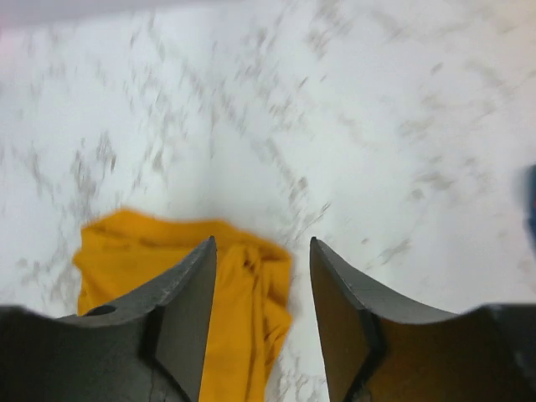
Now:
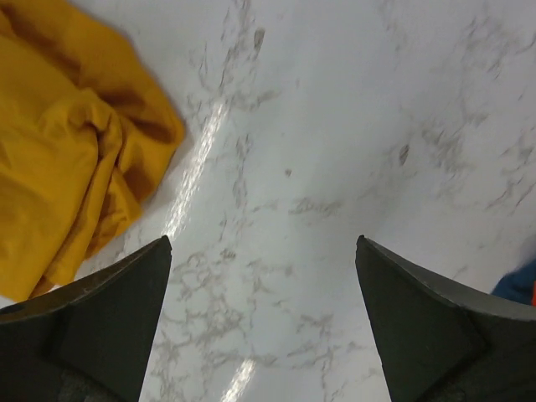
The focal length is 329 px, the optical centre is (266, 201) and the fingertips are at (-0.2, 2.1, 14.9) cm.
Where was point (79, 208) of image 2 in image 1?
[251, 337]
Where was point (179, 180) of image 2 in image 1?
[299, 288]
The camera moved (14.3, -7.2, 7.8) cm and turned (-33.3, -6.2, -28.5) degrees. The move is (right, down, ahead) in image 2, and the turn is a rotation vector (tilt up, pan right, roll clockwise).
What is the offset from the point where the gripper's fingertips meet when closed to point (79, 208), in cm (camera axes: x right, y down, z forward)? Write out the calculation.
Same point in image 1: (251, 337)
Lens distortion: small
With the camera's turn undone = (251, 337) rotated by (33.3, 6.2, 28.5) degrees = (273, 132)
Shift in x = 273 − 79 = 194 px
Pixels from centre = 273 − 266 = 7 px
Depth = (focal length × move right − pixels from centre × move ahead) / shift = (329 × 14.3 − 7 × 7.8) / 194 = (4704.7 − 54.6) / 194 = 4650.1 / 194 = 24.0 cm
Right of the camera ≈ -13.8 cm
Down from the camera ≈ 0.5 cm
Offset = (right, down, depth) − fingertips = (-13.8, 0.5, 24.0) − (-0.2, 2.1, 14.9) = (-13.6, -1.6, 9.1) cm
If I closed now, would that point be between the fingertips? no
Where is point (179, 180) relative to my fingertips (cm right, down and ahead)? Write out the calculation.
Same point in image 1: (299, 288)
Lens distortion: small
With the camera's turn undone = (299, 288) rotated by (33.3, 6.2, 28.5) degrees = (337, 114)
Shift in x = 337 − 179 = 158 px
Pixels from centre = 337 − 266 = 71 px
Depth = (focal length × move right − pixels from centre × move ahead) / shift = (329 × 14.3 − 71 × 7.8) / 158 = (4704.7 − 553.8) / 158 = 4150.9 / 158 = 26.3 cm
Right of the camera = (x − centre x) × depth / focal length = (179 − 266) × 26.3 / 329 = -7.0 cm
Down from the camera = (y − centre y) × depth / focal length = (180 − 201) × 26.3 / 329 = -1.7 cm
Offset = (right, down, depth) − fingertips = (-7.0, -1.7, 26.3) − (-0.2, 2.1, 14.9) = (-6.8, -3.8, 11.4) cm
If I closed now, would that point be between the fingertips? no
